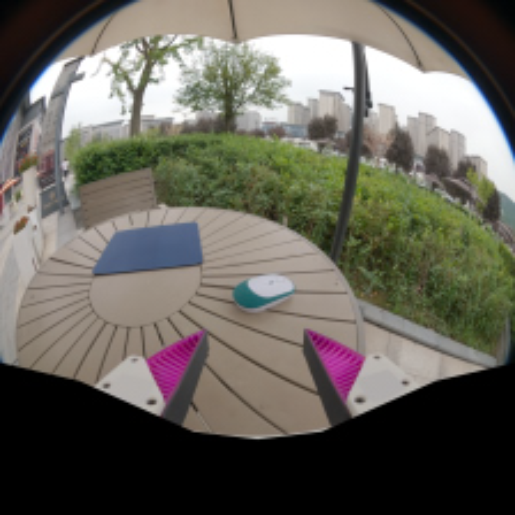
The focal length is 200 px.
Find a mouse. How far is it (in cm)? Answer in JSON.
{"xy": [258, 293], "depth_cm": 28.8}
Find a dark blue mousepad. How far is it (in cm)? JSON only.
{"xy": [164, 244], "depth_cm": 43.4}
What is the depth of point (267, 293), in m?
0.293
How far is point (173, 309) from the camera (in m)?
0.281
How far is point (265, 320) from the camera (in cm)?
28.0
